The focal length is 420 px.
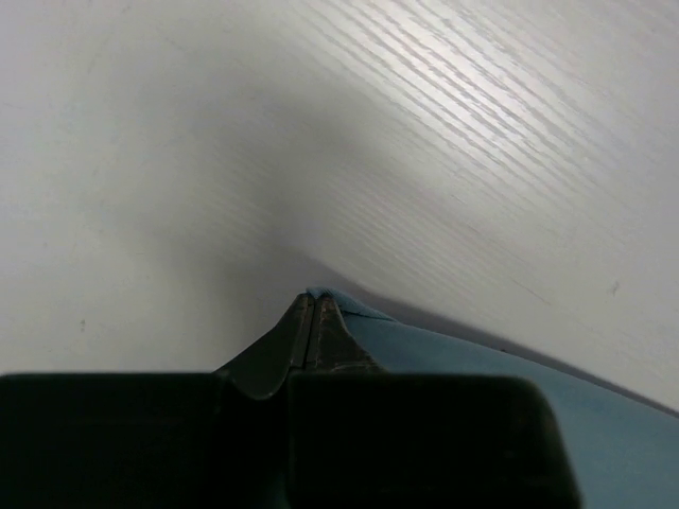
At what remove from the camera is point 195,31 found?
0.15 metres

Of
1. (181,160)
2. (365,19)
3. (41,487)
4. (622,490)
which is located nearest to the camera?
(41,487)

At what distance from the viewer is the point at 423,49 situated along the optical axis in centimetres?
14.6

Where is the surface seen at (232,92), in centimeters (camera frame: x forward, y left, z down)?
(15.5, 3.7, -6.2)

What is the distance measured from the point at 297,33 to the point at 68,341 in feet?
0.57

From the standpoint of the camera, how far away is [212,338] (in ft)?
0.64

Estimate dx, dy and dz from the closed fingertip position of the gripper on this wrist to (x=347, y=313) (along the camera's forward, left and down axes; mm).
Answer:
(36, -12, 8)

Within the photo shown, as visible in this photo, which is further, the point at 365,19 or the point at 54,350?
the point at 54,350

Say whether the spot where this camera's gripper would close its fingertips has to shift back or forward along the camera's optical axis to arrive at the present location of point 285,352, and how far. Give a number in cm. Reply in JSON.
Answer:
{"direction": "back", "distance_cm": 5.7}

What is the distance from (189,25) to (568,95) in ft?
0.46

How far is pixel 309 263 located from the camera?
0.582 ft

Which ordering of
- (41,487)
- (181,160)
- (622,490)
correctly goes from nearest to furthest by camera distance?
(41,487) < (181,160) < (622,490)

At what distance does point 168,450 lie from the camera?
0.102 feet

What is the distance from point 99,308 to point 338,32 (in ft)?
0.52

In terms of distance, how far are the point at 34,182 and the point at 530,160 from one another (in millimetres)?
201

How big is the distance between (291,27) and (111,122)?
0.08 m

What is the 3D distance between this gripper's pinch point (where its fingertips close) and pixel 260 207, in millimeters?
49

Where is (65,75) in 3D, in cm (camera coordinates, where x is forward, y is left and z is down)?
(15.7, 10.1, -6.9)

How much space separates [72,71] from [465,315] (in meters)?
0.18

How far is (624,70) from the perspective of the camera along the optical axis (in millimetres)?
145

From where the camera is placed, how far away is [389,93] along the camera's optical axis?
15.2cm

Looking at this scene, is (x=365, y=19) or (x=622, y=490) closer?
(x=365, y=19)

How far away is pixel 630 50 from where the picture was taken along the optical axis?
14.3cm

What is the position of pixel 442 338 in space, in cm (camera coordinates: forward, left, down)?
(18.4, -4.9, 3.5)

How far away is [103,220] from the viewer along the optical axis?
176mm

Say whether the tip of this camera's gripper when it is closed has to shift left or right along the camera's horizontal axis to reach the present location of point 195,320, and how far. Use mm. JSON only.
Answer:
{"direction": "left", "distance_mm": 57}
